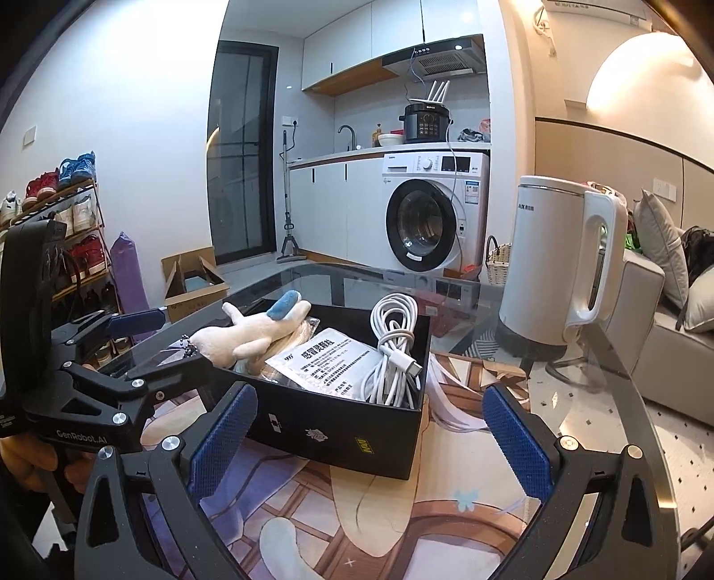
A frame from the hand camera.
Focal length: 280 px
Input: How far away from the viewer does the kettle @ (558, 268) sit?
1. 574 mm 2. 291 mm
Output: 2.
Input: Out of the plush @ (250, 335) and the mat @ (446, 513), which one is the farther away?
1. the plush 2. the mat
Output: 1.
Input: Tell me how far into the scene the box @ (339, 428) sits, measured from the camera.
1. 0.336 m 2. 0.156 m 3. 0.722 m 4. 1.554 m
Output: 2.
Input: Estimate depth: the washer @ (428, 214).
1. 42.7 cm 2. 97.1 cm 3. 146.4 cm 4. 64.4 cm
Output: 3.
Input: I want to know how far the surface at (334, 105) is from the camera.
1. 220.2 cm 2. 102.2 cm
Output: 1.
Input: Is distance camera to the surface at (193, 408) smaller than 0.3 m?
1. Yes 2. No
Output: 1.
